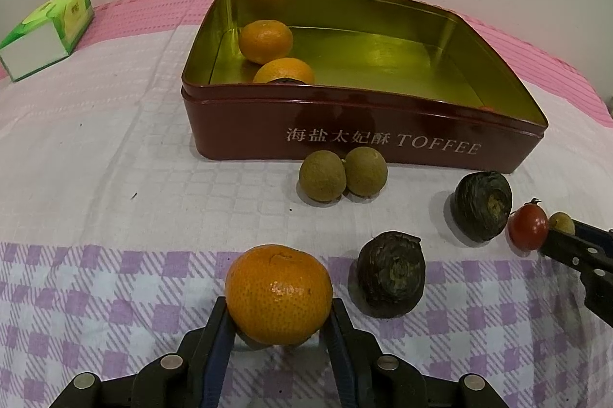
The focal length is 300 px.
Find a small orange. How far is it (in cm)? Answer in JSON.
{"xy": [277, 288], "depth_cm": 9.7}
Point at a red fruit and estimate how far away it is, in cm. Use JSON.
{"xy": [528, 224], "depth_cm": 13.3}
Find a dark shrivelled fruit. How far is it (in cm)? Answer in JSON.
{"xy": [391, 264], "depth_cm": 11.7}
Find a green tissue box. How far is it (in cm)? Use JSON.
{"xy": [68, 21], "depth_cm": 22.4}
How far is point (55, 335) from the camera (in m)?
0.12
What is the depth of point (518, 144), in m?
0.14
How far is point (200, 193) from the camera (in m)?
0.16
